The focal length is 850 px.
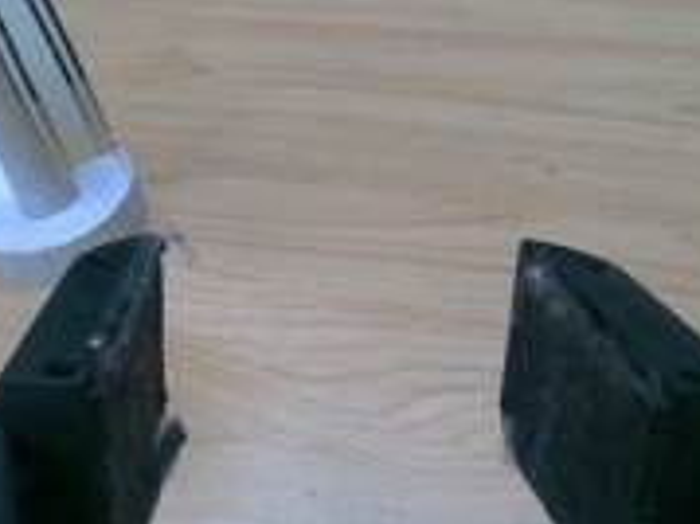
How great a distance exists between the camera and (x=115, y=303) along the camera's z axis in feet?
0.284

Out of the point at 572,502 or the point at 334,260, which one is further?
the point at 334,260

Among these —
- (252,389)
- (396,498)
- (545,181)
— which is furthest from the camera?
(545,181)

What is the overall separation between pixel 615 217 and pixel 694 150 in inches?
1.59

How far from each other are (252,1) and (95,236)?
0.537 feet

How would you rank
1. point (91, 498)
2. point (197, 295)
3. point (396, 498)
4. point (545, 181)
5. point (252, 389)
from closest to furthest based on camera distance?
point (91, 498), point (396, 498), point (252, 389), point (197, 295), point (545, 181)

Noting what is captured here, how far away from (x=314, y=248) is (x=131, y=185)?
6.3 cm

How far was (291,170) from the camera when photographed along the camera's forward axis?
290mm

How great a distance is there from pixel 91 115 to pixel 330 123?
11.5 cm

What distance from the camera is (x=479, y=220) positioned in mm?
264

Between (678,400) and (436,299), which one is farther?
(436,299)

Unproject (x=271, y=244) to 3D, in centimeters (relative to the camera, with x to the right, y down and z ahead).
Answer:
(-2.5, -0.5, 26.5)

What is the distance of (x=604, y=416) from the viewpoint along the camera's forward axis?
0.083 meters

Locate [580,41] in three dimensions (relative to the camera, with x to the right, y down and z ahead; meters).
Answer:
(0.085, -0.082, 0.328)

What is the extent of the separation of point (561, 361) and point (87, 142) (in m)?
0.151

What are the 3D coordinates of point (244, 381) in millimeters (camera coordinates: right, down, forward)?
(-29, 32, 228)

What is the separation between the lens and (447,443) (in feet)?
0.688

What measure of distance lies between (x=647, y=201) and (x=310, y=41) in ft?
0.498

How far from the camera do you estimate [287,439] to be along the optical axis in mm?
214

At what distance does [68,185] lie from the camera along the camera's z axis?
0.870 ft

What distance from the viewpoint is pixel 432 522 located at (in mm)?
196

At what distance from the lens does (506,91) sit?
1.019 feet

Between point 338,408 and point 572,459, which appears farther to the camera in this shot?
point 338,408
